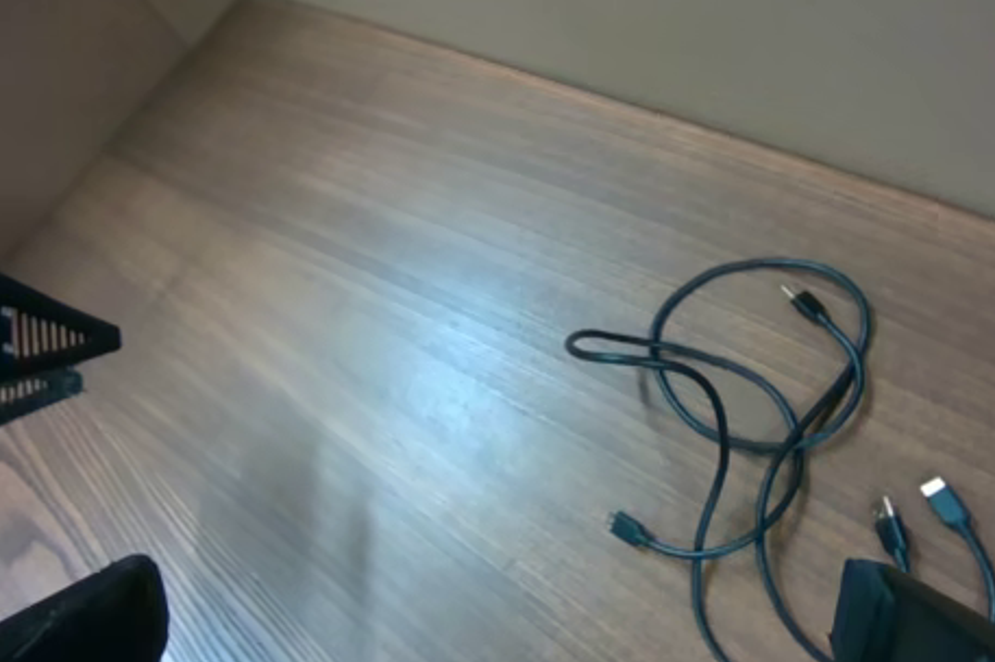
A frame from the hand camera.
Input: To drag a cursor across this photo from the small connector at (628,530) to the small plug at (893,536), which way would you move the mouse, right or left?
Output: right
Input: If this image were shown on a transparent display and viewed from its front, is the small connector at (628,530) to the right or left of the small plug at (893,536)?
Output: left
